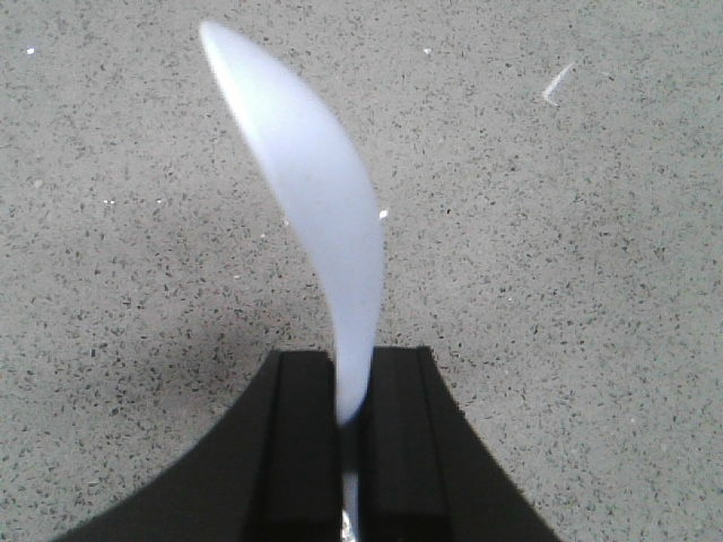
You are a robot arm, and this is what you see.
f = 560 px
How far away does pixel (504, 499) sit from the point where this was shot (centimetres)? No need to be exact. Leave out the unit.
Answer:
7
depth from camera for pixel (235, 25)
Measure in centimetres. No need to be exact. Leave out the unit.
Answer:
33
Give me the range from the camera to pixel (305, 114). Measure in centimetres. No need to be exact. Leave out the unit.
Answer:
10
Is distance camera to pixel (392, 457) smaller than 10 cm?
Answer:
yep
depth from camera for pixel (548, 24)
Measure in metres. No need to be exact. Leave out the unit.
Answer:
0.36
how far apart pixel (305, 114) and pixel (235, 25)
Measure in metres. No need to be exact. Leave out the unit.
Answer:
0.26
